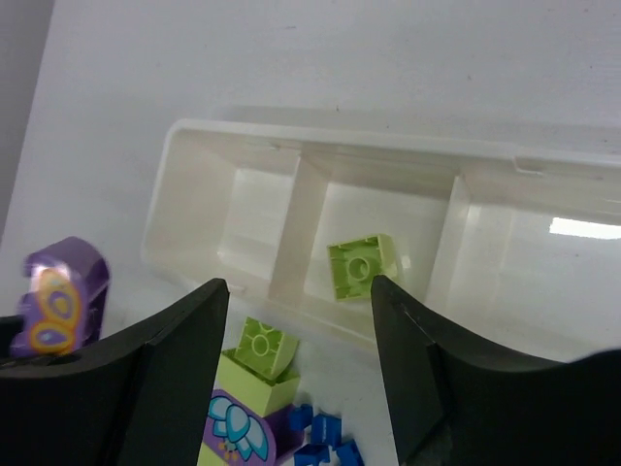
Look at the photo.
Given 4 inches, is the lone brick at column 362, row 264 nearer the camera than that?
no
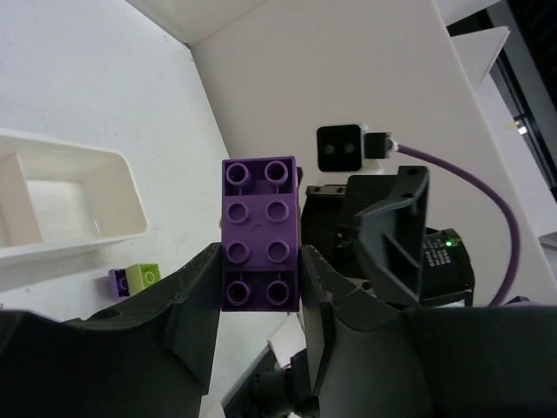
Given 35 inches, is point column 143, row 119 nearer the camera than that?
yes
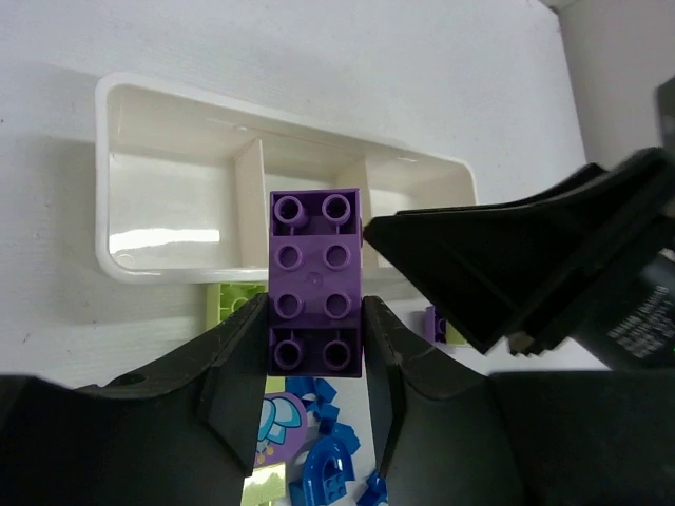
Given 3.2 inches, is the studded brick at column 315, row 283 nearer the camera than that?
no
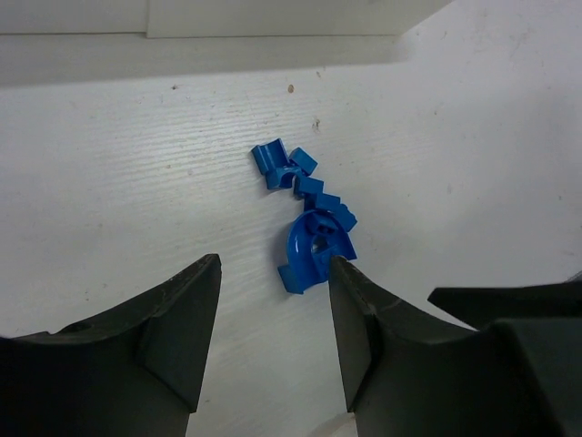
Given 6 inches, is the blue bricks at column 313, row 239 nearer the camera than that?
no
